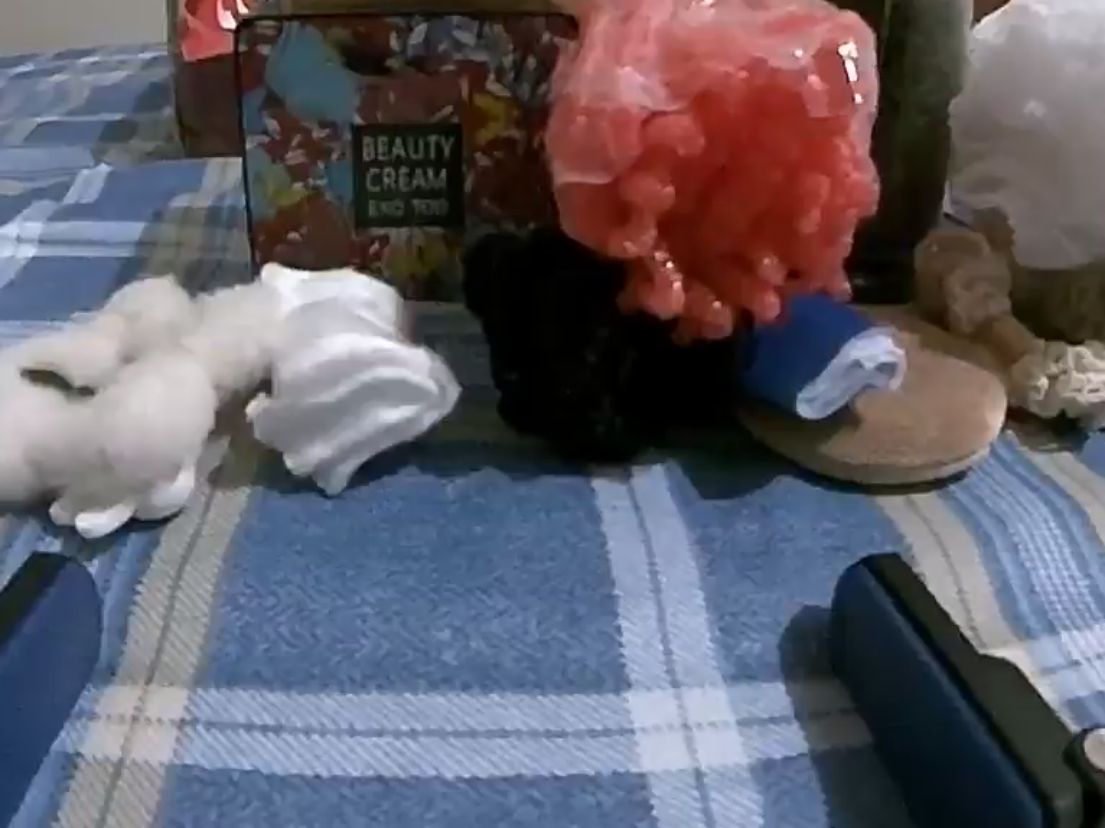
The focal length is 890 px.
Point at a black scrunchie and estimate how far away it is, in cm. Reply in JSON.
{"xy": [577, 348], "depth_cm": 13.4}
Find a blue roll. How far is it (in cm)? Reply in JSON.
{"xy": [822, 355], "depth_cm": 12.9}
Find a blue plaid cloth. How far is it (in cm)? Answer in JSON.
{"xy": [433, 752], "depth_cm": 9.2}
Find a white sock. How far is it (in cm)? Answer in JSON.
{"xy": [354, 377], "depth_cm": 13.0}
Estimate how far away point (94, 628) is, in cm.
10.2
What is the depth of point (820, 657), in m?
0.10
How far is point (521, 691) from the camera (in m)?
0.10
